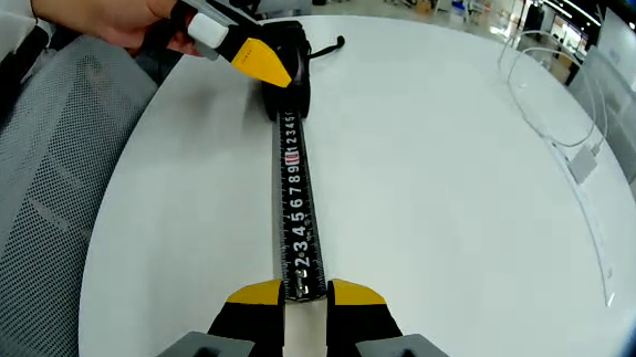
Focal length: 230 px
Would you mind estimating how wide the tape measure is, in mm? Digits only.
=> 22
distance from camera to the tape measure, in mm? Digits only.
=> 119
